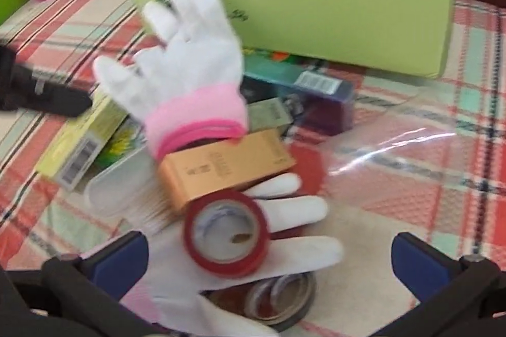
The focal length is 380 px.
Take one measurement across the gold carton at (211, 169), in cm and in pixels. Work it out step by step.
Real size ≈ 8.4 cm
Edge pixels: (163, 187), (284, 143)
Apparent size = √((284 - 163)² + (187 - 143)²) = 129 px
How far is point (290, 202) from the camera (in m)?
0.231
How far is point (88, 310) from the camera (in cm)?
6.4
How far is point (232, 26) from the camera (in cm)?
30.7
